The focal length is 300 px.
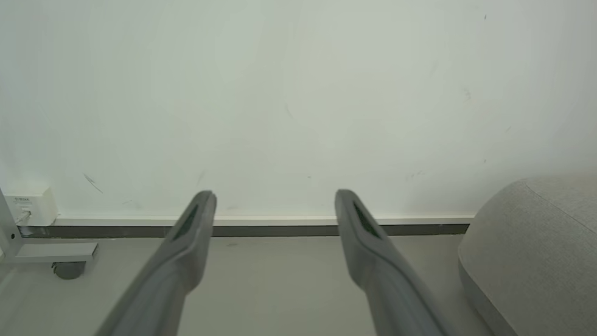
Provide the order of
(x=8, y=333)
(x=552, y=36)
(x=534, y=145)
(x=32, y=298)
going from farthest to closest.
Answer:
(x=534, y=145) → (x=552, y=36) → (x=32, y=298) → (x=8, y=333)

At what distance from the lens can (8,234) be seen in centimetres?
54.1

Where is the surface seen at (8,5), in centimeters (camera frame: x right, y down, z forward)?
(-53.5, -30.4, 48.0)

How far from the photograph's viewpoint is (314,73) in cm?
65.3

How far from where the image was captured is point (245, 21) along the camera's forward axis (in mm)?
578

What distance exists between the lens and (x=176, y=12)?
546 millimetres

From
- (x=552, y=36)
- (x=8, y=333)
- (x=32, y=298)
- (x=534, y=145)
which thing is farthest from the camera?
(x=534, y=145)

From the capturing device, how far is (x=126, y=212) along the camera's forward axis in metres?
0.720

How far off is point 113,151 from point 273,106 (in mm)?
384

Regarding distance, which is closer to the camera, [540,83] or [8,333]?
[8,333]

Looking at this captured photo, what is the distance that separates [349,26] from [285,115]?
22.3cm

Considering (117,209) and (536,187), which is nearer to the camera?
(536,187)

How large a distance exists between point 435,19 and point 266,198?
55.4 centimetres

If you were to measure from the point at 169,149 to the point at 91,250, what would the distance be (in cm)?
28.3

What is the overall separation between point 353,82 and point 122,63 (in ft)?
1.611

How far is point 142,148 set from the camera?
653mm

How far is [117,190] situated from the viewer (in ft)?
2.261

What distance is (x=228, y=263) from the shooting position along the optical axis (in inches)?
28.96

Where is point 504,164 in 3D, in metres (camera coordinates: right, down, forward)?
(0.571, -0.010, 0.866)

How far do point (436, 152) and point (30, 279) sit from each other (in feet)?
3.406

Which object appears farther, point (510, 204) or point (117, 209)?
point (117, 209)

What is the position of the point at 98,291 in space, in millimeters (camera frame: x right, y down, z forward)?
(-444, 277, 602)

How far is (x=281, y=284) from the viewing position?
70.4cm
